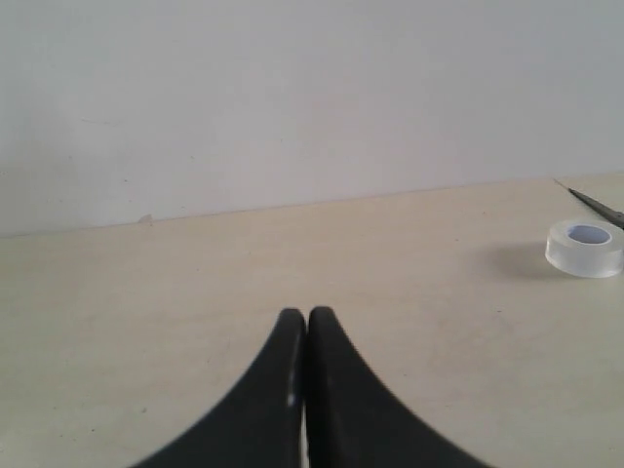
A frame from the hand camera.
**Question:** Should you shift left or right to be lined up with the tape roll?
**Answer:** right

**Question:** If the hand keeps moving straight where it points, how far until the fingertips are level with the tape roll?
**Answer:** about 312mm

